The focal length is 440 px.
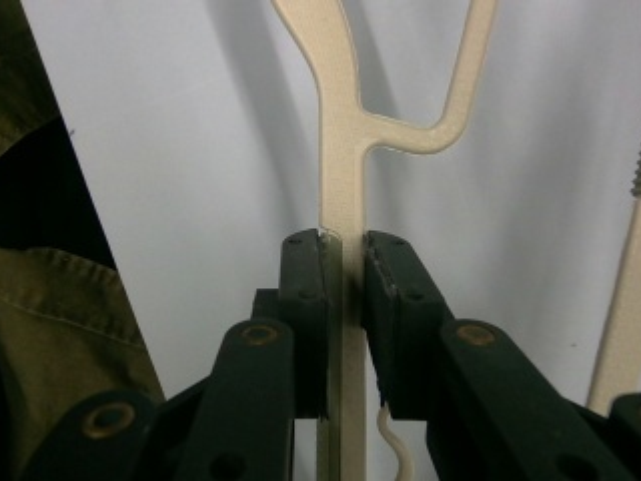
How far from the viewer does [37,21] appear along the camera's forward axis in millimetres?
142

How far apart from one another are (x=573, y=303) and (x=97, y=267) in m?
0.203

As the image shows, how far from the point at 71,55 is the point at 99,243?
97mm

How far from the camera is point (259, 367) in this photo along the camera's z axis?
0.198ft

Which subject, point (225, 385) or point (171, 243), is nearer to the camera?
point (225, 385)

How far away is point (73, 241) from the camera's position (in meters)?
0.205

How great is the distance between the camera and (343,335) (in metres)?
0.088

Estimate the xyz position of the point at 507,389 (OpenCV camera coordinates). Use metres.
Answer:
(0.025, 0.020, 0.058)

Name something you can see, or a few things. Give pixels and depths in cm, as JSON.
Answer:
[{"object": "cream bar", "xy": [341, 201], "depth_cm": 8.4}]

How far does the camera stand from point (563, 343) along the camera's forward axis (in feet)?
0.463

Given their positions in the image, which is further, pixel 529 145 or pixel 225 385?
pixel 529 145

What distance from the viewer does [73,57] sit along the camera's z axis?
0.142 m

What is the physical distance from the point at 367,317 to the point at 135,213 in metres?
0.097

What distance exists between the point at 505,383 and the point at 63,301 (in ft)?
0.659

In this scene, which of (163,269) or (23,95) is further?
(23,95)

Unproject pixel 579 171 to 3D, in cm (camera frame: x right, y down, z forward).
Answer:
(8.0, -2.1, 13.7)

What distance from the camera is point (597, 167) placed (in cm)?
13.7

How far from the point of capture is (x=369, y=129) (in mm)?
83
